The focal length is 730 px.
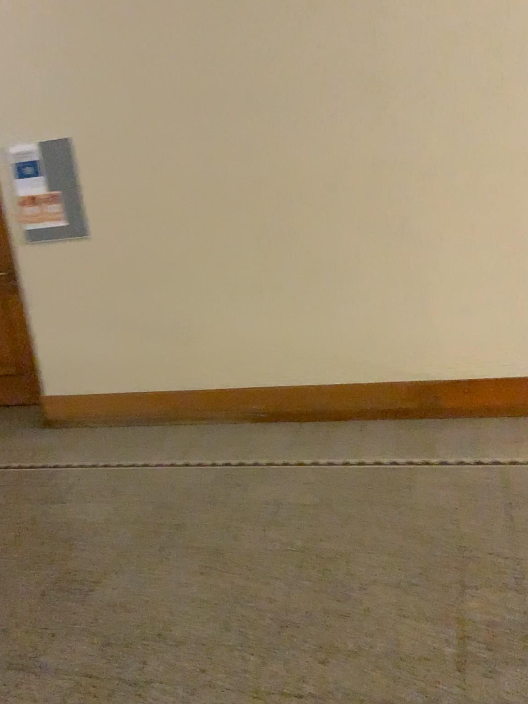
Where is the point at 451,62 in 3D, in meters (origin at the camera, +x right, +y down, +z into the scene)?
(0.94, -1.46, 3.69)

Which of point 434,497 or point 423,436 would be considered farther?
point 423,436

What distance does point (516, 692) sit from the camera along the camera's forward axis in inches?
82.9

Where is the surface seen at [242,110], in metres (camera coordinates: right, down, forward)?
(-0.12, -1.35, 4.03)

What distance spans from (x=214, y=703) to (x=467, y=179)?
9.27ft

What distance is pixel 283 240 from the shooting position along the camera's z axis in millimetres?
4191

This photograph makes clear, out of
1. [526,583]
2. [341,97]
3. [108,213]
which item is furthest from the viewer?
[108,213]

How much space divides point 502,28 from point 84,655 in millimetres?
3361

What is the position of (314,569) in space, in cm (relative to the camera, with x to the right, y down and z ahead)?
(19, 84, 284)

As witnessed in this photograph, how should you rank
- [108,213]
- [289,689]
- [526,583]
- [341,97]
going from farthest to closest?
[108,213], [341,97], [526,583], [289,689]

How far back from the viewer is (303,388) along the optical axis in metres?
4.41

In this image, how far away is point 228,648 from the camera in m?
2.43

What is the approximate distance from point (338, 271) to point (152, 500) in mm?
1642

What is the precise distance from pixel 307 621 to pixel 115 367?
2581 mm

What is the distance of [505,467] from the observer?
351 cm

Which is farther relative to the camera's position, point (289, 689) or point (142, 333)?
point (142, 333)

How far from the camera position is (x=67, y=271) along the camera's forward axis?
4.60 m

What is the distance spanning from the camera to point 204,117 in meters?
4.10

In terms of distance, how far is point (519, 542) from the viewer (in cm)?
286

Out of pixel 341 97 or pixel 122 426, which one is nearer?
pixel 341 97

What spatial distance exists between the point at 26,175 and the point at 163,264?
40.5 inches

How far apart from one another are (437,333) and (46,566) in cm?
238

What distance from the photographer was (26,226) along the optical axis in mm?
4560
